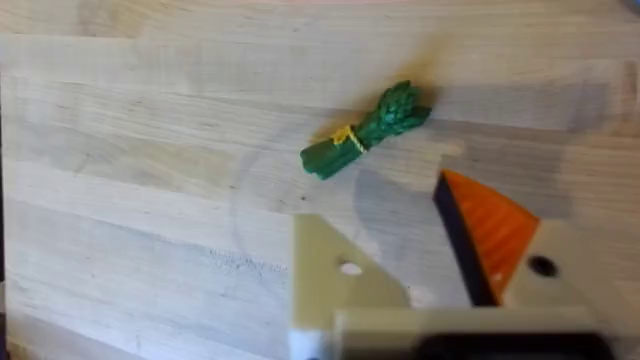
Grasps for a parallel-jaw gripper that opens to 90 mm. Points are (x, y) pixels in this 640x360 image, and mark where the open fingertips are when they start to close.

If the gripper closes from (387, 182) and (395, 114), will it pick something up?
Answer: No

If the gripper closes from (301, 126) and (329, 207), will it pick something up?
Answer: No

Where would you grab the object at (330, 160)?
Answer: [[349, 112], [377, 164]]

